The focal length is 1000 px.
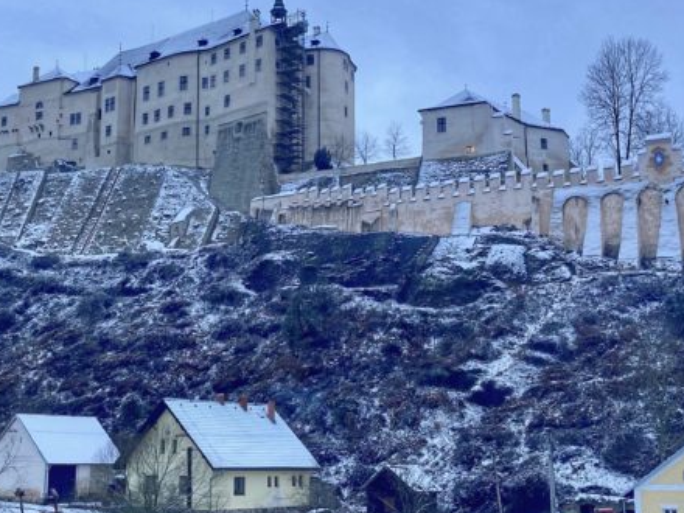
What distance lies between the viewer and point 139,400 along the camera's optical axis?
5151 centimetres

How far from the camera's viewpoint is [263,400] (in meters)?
49.4

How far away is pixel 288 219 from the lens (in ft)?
221

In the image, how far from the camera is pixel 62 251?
7246 cm

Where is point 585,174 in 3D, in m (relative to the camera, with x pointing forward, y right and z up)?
(57.96, 13.84, 4.64)

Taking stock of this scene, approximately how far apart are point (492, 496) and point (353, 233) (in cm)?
2545

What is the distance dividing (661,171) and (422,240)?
1375 centimetres

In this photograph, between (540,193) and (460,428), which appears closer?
(460,428)

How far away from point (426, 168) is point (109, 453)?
30.1 meters

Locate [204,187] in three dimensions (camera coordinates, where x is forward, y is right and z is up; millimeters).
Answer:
(74298, -10216, 5130)

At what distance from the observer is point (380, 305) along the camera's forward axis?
55.4m

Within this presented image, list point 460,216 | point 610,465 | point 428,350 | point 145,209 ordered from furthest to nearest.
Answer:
point 145,209
point 460,216
point 428,350
point 610,465

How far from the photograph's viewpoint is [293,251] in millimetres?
62486

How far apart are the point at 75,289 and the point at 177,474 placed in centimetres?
2878

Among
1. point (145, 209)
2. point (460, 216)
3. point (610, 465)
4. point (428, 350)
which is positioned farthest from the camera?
point (145, 209)

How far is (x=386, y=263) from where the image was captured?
5882 cm

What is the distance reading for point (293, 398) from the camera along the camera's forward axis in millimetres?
48755

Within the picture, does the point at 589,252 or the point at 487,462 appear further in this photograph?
the point at 589,252

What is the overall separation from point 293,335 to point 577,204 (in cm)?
1801

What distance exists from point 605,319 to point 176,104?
42.2 meters

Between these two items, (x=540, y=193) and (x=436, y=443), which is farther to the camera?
(x=540, y=193)

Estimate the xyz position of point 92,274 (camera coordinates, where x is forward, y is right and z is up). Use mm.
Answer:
(67735, -16990, -1215)

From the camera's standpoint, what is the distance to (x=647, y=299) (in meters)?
50.2
